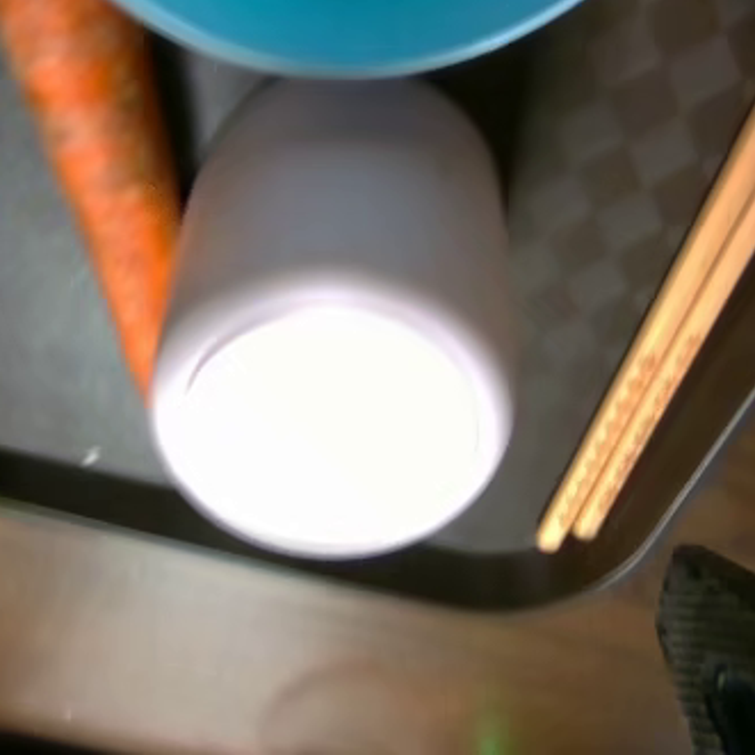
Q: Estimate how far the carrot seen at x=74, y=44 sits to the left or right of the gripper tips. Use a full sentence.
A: The arm's lateral step to align the jaws with the carrot seen at x=74, y=44 is 1.6 inches to the left.
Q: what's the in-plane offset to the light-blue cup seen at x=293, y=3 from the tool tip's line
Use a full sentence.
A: Centering the claw on the light-blue cup seen at x=293, y=3 means moving it 0.1 inches to the right and 2.8 inches up.
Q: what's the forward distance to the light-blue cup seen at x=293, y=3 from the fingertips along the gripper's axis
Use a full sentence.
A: For the fingertips to be even with the light-blue cup seen at x=293, y=3, the arm must advance 2.9 inches.
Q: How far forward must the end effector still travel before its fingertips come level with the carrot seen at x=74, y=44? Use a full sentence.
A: Along the tool axis, the carrot seen at x=74, y=44 sits beyond the tool tip by 3.2 inches.
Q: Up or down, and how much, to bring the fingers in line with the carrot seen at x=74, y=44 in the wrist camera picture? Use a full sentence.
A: Aligning the fingers with the carrot seen at x=74, y=44, as seen in the wrist camera, takes a vertical move of 2.5 inches up.
